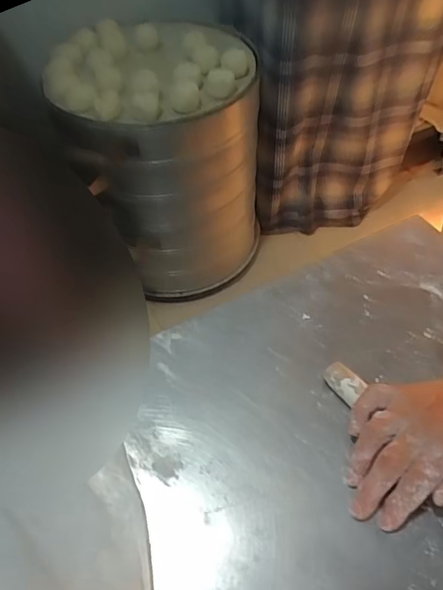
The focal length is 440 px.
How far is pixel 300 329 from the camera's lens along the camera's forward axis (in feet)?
1.528

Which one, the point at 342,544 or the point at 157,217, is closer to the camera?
the point at 342,544

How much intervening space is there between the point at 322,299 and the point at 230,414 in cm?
16.8

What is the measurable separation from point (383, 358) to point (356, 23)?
114.2 cm

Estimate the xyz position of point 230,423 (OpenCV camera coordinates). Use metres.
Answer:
(0.009, 0.119, 0.410)

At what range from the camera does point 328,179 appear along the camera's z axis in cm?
161.6

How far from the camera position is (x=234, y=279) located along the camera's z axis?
4.998ft

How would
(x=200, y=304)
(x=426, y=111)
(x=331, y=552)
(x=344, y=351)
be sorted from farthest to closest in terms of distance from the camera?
1. (x=426, y=111)
2. (x=200, y=304)
3. (x=344, y=351)
4. (x=331, y=552)

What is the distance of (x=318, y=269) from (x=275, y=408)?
0.180m

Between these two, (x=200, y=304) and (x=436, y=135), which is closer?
(x=200, y=304)

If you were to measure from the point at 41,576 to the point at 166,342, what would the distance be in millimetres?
223

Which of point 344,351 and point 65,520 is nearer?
point 65,520

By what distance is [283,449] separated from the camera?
394 mm

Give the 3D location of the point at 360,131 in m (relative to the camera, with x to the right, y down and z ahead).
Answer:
(0.470, -0.554, 1.495)

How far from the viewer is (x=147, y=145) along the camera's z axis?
3.410ft

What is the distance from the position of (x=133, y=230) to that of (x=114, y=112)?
30.9cm

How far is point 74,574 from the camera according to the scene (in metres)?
0.332

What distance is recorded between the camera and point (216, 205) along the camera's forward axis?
126.4 cm

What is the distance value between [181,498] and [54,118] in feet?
3.002

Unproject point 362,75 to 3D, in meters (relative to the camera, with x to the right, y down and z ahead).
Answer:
(0.436, -0.678, 1.367)

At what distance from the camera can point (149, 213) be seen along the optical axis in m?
1.205

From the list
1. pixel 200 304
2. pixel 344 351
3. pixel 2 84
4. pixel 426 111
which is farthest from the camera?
pixel 426 111

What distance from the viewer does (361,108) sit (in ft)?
4.740
